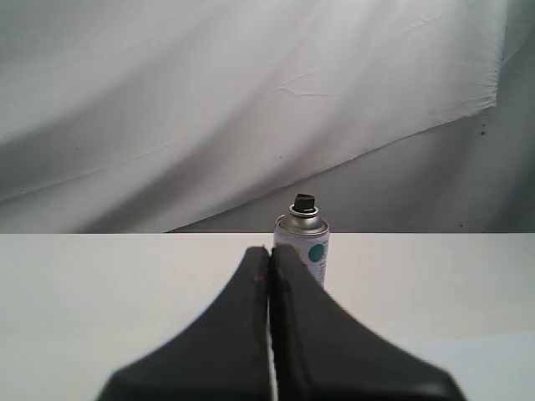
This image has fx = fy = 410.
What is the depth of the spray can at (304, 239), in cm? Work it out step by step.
Actual size ≈ 5.8 cm
Opposite edges: (273, 236), (328, 242)
Apparent size = √((328 − 273)² + (242 − 236)²) = 55 px
Depth = focal length × actual size / apparent size = 410 × 5.8 / 55 = 43.2 cm
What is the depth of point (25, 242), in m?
0.65
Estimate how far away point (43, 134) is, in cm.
79.8
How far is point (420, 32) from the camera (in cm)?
94.0
